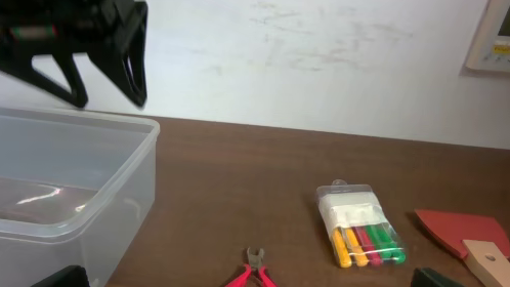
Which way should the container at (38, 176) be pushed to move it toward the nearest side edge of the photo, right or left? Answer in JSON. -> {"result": "left"}
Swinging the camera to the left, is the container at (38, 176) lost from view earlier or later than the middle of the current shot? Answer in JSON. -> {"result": "later"}
